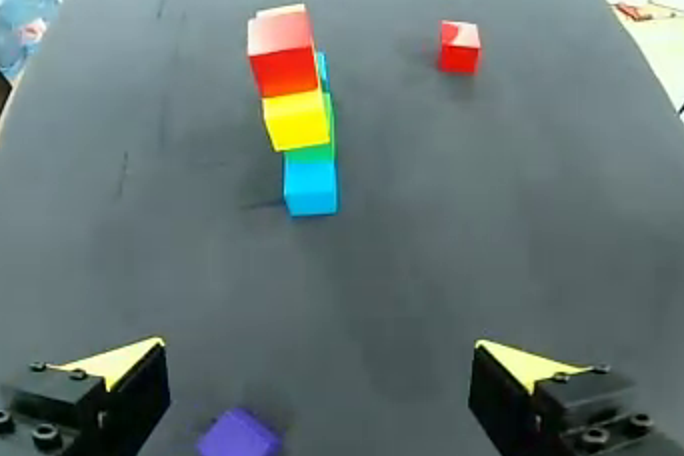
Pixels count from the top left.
### With the photo rotated by two full turns, is the purple cube at pixel (239, 445) to the left or right of the red cube at pixel (461, 39)?
Left

### If the image is rotated 180 degrees, which side of the red cube at pixel (461, 39) does the purple cube at pixel (239, 445) end up on: left or right?
Right

### To focus on the red cube at pixel (461, 39) instead of the purple cube at pixel (239, 445), should a photographer set the lens farther or nearer?
Farther

